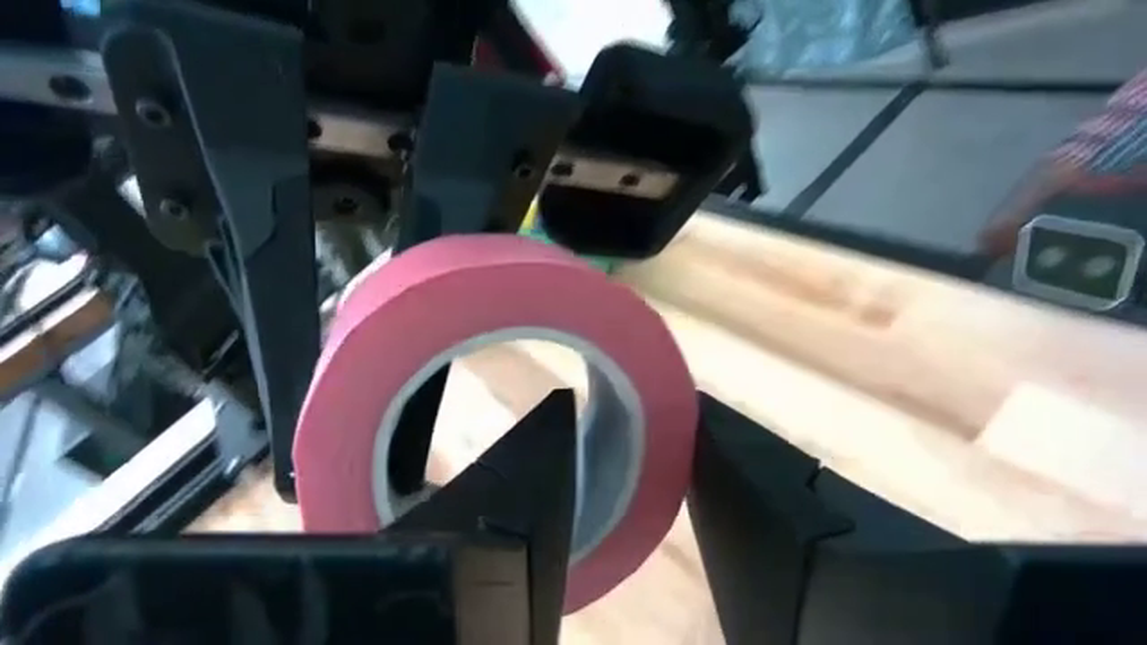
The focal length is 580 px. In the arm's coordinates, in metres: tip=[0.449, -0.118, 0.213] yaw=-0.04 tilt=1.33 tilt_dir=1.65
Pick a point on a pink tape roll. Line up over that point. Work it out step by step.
Pink tape roll: pixel (472, 292)
Spot straight below the gripper: (631, 429)
Gap right in the image ~ -0.004 m
Gap up in the image ~ -0.011 m, after correcting for the viewing angle (in raw pixels, the point is above the landing spot)
Image right, in the arm's axes = (cos(yaw), sin(yaw)) = (cos(-0.04), sin(-0.04)) = (0.999, -0.040)
Image up, in the arm's axes = (-sin(yaw), cos(yaw)) = (0.040, 0.999)
Move = gap right * image right + gap up * image up = -0.004 * (0.999, -0.040) + (-0.011) * (0.040, 0.999) = (-0.004, -0.011) m
Goal = tip + move = (0.449, -0.118) + (-0.004, -0.011) = (0.445, -0.129) m
Distance to move = sqrt((-0.004)**2 + (-0.011)**2) = 0.012 m
Lined up to begin with (within 0.02 m)? 0.012 < 0.02, so yes
